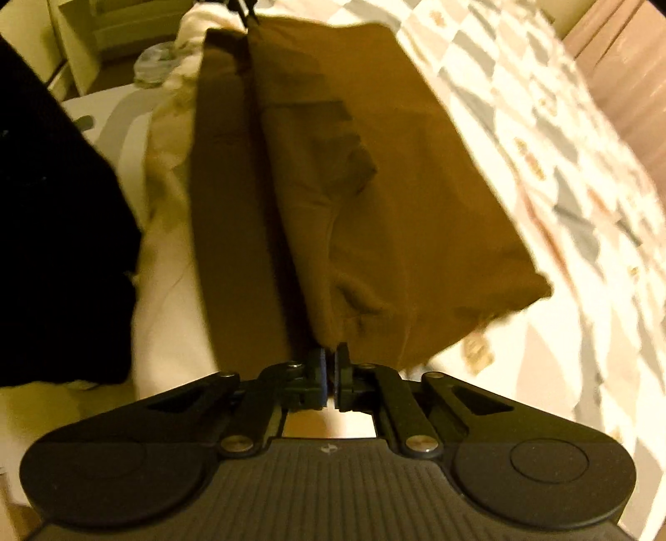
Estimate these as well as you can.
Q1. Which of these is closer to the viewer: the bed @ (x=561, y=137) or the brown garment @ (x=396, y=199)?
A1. the brown garment

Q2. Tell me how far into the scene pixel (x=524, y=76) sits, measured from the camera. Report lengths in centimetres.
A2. 55.7 cm

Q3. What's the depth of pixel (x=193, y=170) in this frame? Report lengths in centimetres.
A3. 23.5 cm

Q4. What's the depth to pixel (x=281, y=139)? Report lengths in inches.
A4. 8.5 in

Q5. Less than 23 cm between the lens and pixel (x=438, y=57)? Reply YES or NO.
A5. NO

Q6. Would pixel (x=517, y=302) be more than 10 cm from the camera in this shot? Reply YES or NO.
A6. YES

